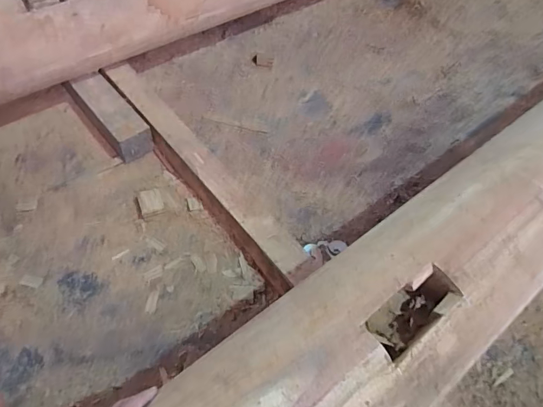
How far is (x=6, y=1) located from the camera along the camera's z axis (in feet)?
3.38

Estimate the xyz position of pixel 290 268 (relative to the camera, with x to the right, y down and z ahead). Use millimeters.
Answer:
(41, 143, 923)

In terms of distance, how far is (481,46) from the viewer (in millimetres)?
1720

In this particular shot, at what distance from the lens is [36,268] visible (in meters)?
0.97

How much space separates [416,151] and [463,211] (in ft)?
2.07

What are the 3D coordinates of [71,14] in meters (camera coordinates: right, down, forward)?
(-0.529, -0.498, 1.072)

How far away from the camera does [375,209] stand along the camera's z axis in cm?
115.4

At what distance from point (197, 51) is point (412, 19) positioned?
915 millimetres

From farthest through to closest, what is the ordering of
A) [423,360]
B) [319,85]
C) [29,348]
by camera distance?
[319,85]
[29,348]
[423,360]

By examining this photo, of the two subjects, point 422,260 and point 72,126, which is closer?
point 422,260

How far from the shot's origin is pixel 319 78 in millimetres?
1490

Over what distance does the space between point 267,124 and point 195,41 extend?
0.50 m

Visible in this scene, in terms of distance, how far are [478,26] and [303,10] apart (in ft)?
2.40

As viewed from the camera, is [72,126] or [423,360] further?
[72,126]

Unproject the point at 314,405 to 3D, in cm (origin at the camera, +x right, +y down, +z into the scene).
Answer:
(5.1, 24.5, 51.4)

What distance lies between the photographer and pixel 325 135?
1.33m

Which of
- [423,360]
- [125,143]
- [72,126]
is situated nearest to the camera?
[423,360]

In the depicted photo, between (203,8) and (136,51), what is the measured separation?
0.818 ft

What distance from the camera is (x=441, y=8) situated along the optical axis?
74.33 inches

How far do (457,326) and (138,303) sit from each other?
2.148ft

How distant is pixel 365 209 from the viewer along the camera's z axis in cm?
115.4

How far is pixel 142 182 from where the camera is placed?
3.737ft

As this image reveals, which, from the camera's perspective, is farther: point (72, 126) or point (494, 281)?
point (72, 126)
